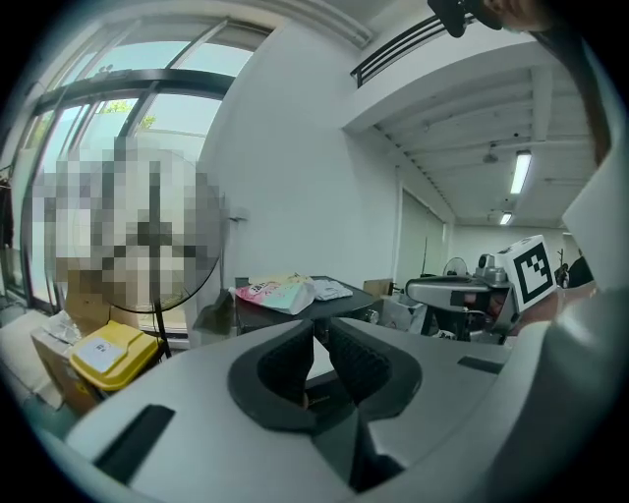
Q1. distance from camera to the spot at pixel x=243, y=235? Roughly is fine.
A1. 96 centimeters

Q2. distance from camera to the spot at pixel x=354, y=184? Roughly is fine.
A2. 145 centimeters

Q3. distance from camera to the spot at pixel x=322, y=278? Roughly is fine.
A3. 94 centimeters

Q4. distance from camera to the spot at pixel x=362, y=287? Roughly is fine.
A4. 164 centimeters

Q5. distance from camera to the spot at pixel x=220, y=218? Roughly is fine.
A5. 76 centimeters

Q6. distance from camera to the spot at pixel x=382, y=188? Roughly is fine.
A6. 173 centimeters

